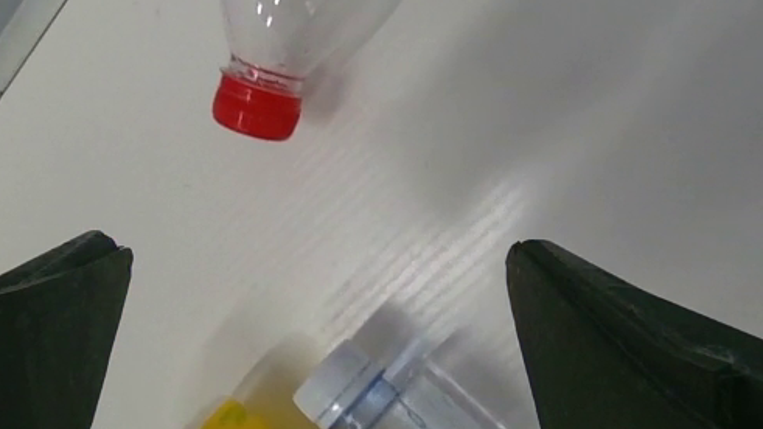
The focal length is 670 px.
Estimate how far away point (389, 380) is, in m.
0.273
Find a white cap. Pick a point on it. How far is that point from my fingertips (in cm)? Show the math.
Where the fingertips would meet: pixel (314, 253), depth ≈ 14.9 cm
White cap: pixel (337, 383), depth ≈ 24.3 cm
Ahead = object depth - fingertip depth = 24.3 - 14.9 = 9.4 cm
Right of the fingertips ≈ 0.7 cm
Down from the fingertips ≈ 5.9 cm
Distance = √(ahead² + right² + down²) = √(9.4² + 0.7² + 5.9²) = 11.1 cm
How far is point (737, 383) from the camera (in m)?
0.072
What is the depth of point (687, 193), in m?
0.226
